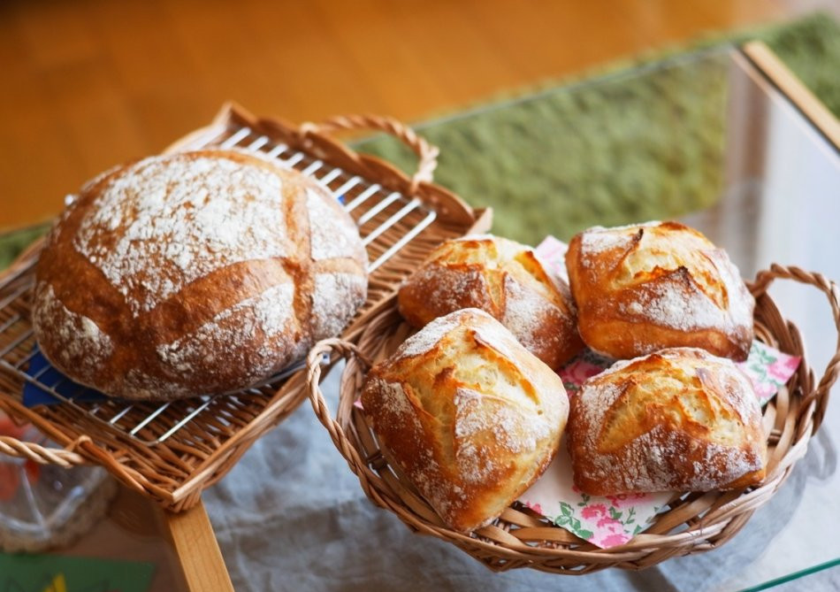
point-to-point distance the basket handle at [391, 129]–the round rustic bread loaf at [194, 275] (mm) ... 229
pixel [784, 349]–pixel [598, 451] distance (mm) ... 159
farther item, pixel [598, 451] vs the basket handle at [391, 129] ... basket handle at [391, 129]
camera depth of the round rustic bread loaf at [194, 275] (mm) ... 953
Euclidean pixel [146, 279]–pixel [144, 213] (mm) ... 49
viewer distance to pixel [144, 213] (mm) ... 982
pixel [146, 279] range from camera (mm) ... 956
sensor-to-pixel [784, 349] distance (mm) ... 923
